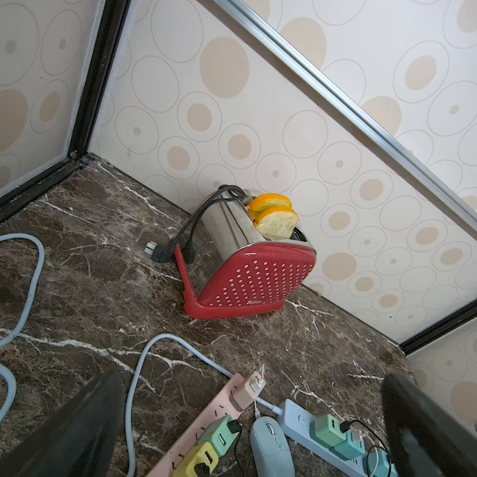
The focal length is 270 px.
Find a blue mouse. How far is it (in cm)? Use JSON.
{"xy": [271, 451], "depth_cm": 40.3}
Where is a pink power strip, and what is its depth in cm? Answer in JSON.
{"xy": [212, 411], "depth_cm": 39.6}
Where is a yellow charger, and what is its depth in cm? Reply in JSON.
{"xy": [202, 454], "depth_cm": 30.8}
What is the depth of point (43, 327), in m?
0.363
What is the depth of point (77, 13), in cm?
45.1
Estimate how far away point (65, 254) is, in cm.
44.8
